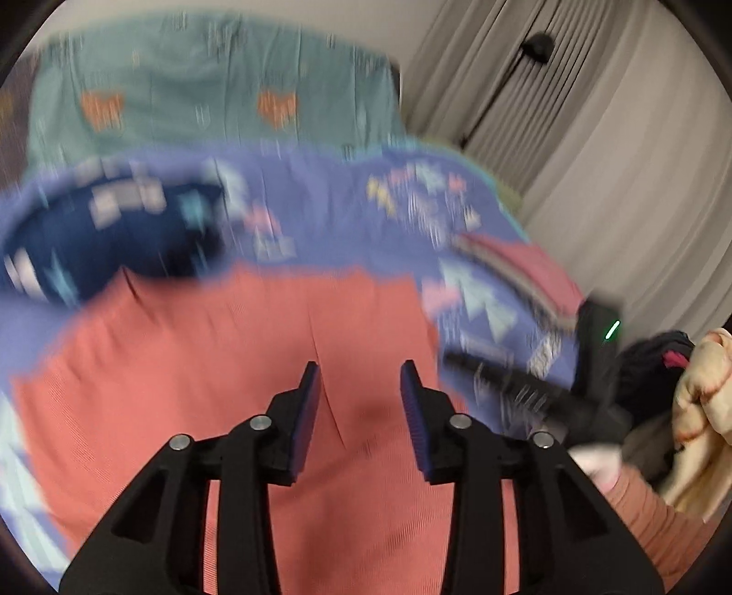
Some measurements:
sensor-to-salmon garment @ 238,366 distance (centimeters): 20.5
